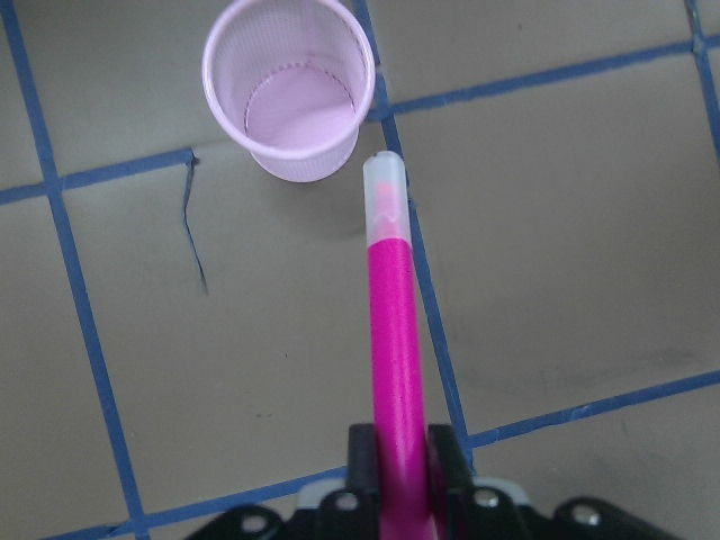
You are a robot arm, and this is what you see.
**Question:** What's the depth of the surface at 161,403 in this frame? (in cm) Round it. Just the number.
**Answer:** 37

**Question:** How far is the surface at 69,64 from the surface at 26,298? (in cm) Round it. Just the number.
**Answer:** 17

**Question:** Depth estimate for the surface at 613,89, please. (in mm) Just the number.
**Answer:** 383

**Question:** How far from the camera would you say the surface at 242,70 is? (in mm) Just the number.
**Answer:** 325

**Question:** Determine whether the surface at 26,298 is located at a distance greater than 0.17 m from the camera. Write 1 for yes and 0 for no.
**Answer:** 1

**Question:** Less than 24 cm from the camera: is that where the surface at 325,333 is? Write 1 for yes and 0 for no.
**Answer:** 0

